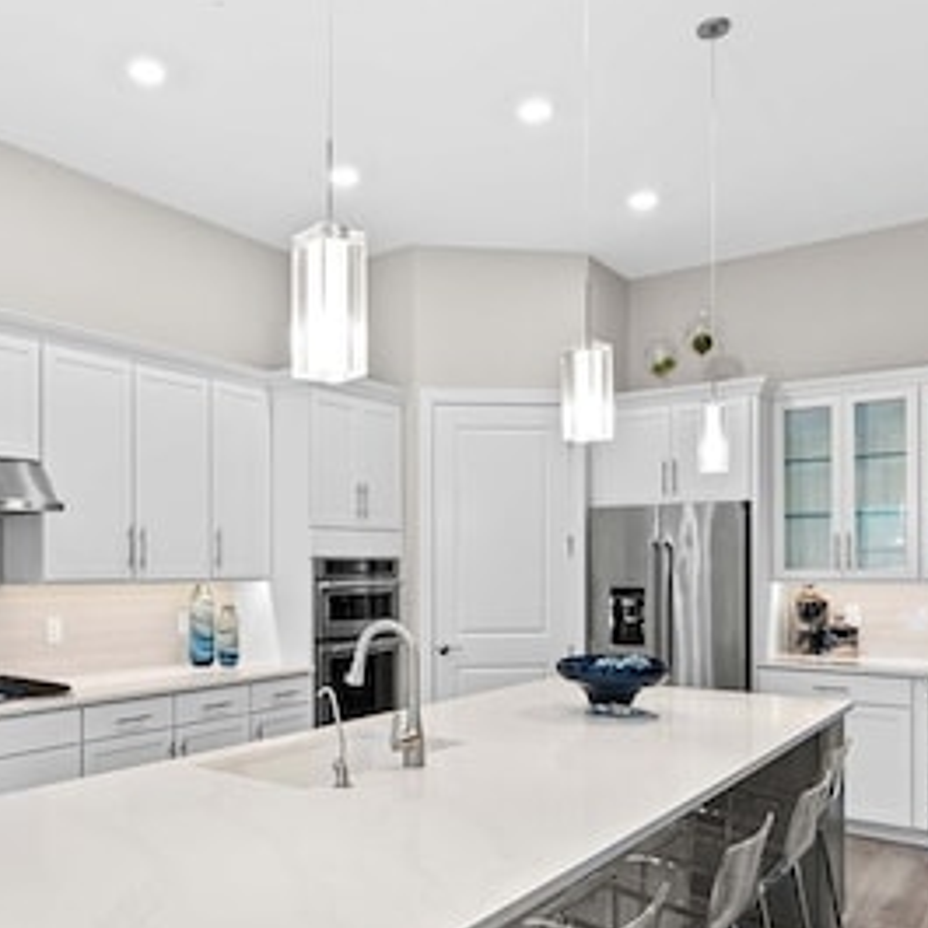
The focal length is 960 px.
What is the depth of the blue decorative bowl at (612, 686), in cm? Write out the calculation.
Edges: (556, 669), (668, 669)
Actual size ≈ 37.0 cm
Apparent size = 668 - 556 = 112 px
Distance from the camera = focal length × actual size / apparent size = 960 × 37.0 / 112 = 317.1 cm
